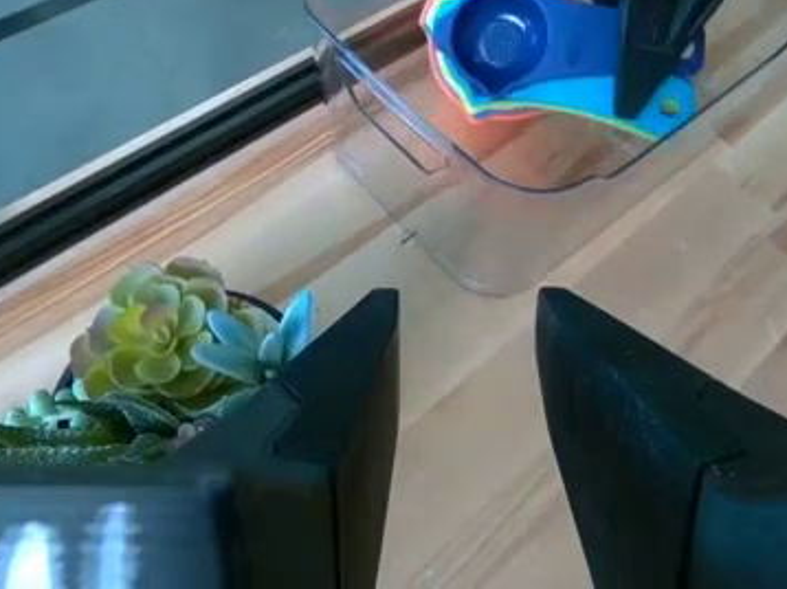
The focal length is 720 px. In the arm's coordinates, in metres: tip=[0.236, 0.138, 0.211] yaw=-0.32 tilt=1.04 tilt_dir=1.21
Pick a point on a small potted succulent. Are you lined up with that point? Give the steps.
Small potted succulent: at (198, 321)
Spot straight below the gripper: below the picture
Error right in the picture ~ -0.080 m
Error up in the picture ~ 0.075 m
Picture right, in the arm's axes = (cos(yaw), sin(yaw)) = (cos(-0.32), sin(-0.32)) = (0.949, -0.315)
Picture up, in the arm's axes = (-sin(yaw), cos(yaw)) = (0.315, 0.949)
Move = error right * picture right + error up * picture up = -0.080 * (0.949, -0.315) + 0.075 * (0.315, 0.949) = (-0.052, 0.096) m
Goal = tip + move = (0.236, 0.138) + (-0.052, 0.096) = (0.184, 0.234) m
Length of the move = sqrt((-0.052)**2 + 0.096**2) = 0.109 m
Lined up (within 0.02 m)? 0.109 >= 0.02, so no
